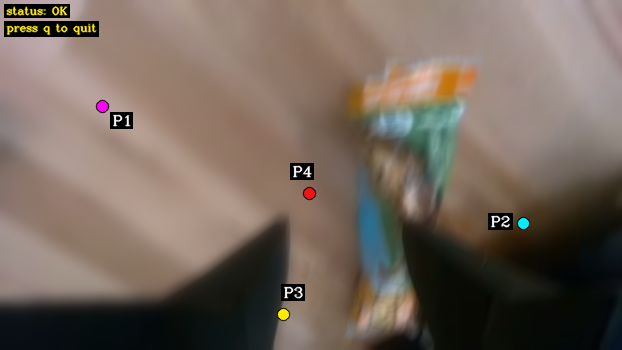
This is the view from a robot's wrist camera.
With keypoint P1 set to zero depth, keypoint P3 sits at 0.06 metres.
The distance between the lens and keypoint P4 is 0.14 metres.
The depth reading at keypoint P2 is 0.14 metres.
